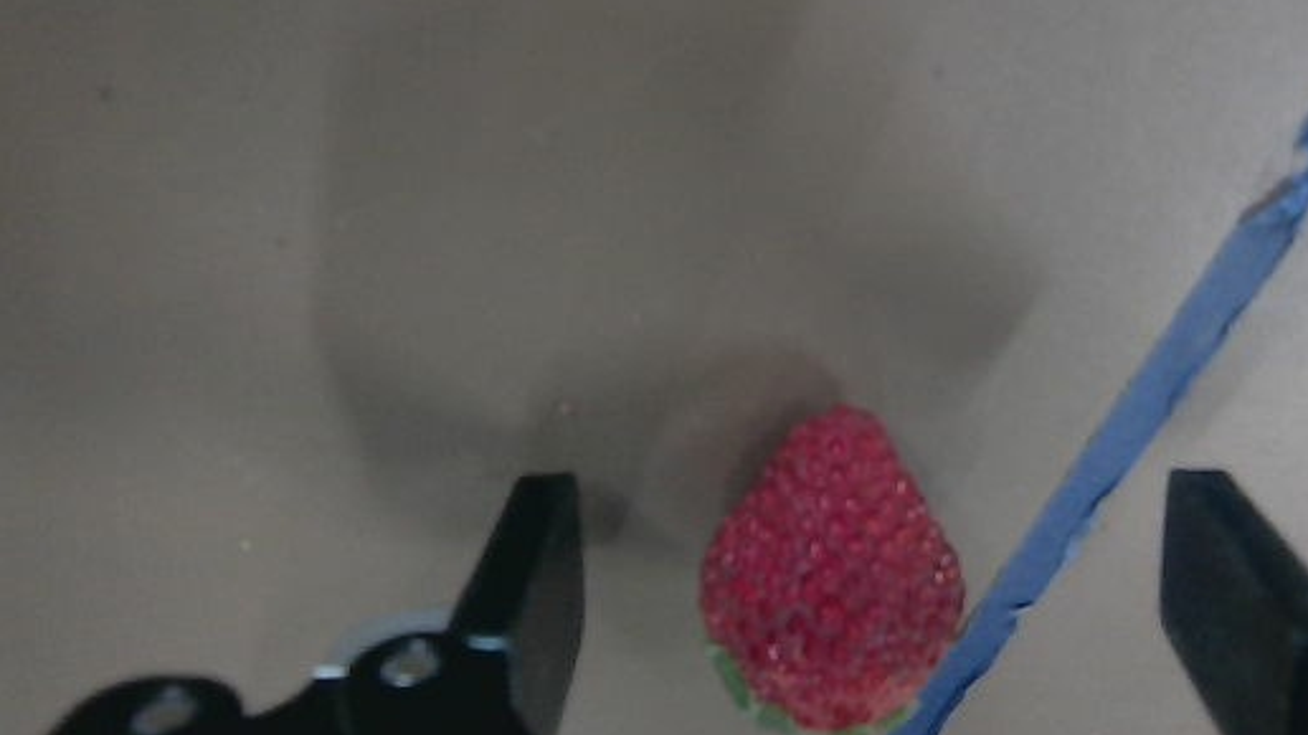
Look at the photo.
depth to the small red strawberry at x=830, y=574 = 5.3 in.
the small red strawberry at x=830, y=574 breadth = 1.2 in.
